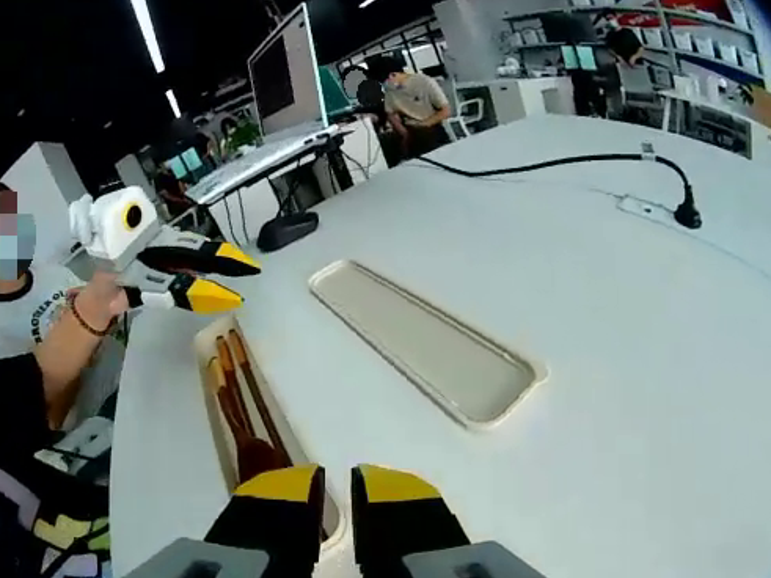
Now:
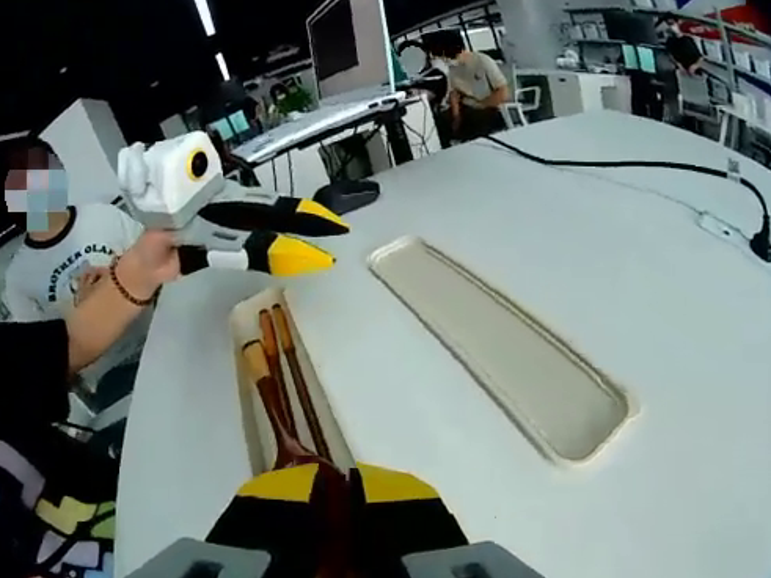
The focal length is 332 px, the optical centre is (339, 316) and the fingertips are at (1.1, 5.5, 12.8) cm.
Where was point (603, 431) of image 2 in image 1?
[512, 395]
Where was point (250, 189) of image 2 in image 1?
[183, 233]
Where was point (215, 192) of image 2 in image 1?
[151, 238]
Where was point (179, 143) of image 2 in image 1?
[117, 198]
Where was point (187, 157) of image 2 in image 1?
[123, 211]
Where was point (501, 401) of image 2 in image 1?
[421, 386]
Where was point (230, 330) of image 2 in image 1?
[194, 356]
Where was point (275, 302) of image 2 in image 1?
[230, 327]
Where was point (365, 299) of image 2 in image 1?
[306, 317]
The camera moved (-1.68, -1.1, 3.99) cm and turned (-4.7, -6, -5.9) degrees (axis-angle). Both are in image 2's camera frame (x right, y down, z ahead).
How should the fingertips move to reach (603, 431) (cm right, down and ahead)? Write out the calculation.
In image 1: (512, 395)
Lens distortion: too large to triangulate
Depth ≈ 11.3 cm
Right of the camera ≈ 12.5 cm
Down from the camera ≈ 5.4 cm
Offset = (right, down, depth) - fingertips = (12.5, 5.4, 11.3) - (1.1, 5.5, 12.8) = (11.4, -0.1, -1.5) cm
Is that point where the fingertips would close? no
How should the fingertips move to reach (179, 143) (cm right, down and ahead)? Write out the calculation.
In image 1: (117, 198)
Lens distortion: too large to triangulate
Depth ≈ 21.3 cm
Right of the camera ≈ -12.5 cm
Down from the camera ≈ -13.6 cm
Offset = (right, down, depth) - fingertips = (-12.5, -13.6, 21.3) - (1.1, 5.5, 12.8) = (-13.6, -19.1, 8.5) cm
Is that point where the fingertips would close? no
